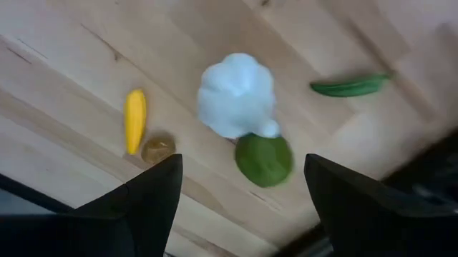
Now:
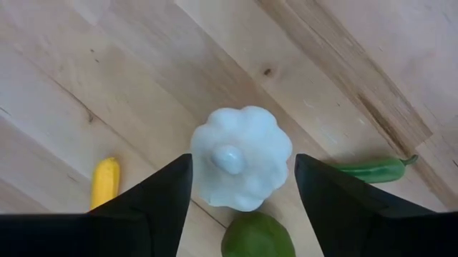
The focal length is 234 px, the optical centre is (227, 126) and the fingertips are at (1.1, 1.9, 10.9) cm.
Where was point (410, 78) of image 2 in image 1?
out of view
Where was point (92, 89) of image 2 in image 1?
[115, 30]
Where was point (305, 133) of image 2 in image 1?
[301, 57]
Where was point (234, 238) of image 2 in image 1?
[244, 148]
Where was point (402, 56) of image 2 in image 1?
out of view
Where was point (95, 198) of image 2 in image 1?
[129, 124]
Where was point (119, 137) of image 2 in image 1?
[142, 72]
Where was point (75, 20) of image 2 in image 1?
out of view
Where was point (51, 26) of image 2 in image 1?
out of view
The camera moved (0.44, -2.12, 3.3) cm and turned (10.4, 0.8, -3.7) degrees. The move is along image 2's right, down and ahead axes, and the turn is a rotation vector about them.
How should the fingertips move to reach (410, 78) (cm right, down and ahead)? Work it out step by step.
Match in image 1: out of view, so can't triangulate
Depth: about 14.2 cm
Right of the camera: about 11.3 cm
Down from the camera: about -2.9 cm
Offset = (right, down, depth) - fingertips = (11.3, -2.9, 14.2) - (1.1, 1.9, 10.9) = (10.2, -4.8, 3.3) cm
Is that point where the fingertips would close? no
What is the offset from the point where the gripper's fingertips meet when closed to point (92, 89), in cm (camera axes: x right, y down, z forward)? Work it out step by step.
Match in image 1: (115, 30)
Lens distortion: small
Without the rotation = (115, 30) rotated by (-10.4, -0.8, 3.7) degrees = (122, 70)
Parallax in x = 122 - 92 = 30 px
Pixels from centre = 122 - 227 = -105 px
Depth = (focal length * move right - pixels from centre * move ahead) / parallax = (234 * 0.44 - (-105) * 3.3) / 30 = (102.96 - (-346.5)) / 30 = 449.46 / 30 = 15.0 cm
Right of the camera = (x - centre x) * depth / focal length = (92 - 227) * 15.0 / 234 = -8.7 cm
Down from the camera = (y - centre y) * depth / focal length = (89 - 126) * 15.0 / 234 = -2.4 cm
Offset = (right, down, depth) - fingertips = (-8.7, -2.4, 15.0) - (1.1, 1.9, 10.9) = (-9.8, -4.3, 4.1) cm
Is that point where the fingertips would close? no
